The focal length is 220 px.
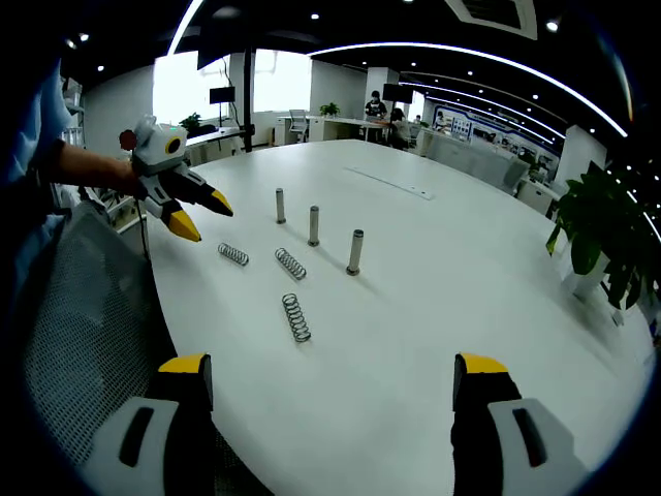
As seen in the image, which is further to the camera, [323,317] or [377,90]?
[377,90]

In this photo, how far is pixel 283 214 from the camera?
0.35 m

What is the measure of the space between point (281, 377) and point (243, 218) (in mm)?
288

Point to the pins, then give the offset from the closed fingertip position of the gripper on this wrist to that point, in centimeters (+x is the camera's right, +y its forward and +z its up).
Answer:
(314, 223), offset (-3.1, 16.4, 10.5)

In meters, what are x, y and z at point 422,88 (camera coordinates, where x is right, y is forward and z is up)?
(2.792, 4.937, 5.284)

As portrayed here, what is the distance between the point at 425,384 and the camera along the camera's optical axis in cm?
15.9

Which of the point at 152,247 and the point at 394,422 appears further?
the point at 152,247

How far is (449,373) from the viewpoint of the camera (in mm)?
165

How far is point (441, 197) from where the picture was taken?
528mm

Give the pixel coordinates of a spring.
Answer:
(296, 317)

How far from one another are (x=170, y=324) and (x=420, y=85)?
7.59 meters

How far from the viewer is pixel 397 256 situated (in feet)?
1.00

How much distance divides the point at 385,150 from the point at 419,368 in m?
1.07

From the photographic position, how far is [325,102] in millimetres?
4598

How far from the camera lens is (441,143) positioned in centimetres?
94.4

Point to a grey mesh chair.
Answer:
(82, 310)

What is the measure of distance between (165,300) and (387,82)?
20.116 ft

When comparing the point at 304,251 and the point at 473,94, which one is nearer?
the point at 304,251

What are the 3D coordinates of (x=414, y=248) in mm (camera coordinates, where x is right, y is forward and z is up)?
(125, 324, 12)

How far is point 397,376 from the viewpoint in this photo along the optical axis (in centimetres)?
16.6
